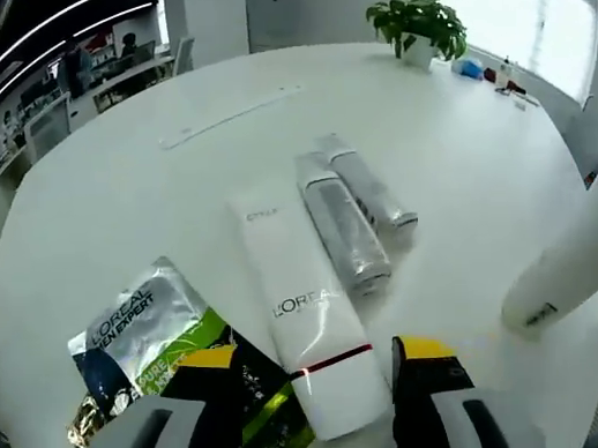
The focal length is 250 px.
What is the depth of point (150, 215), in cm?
19.4
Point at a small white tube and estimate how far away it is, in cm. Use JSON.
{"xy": [323, 346], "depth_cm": 10.1}
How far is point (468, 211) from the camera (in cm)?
19.8
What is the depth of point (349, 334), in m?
0.10
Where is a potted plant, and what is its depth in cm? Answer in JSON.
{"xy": [418, 35], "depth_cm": 58.2}
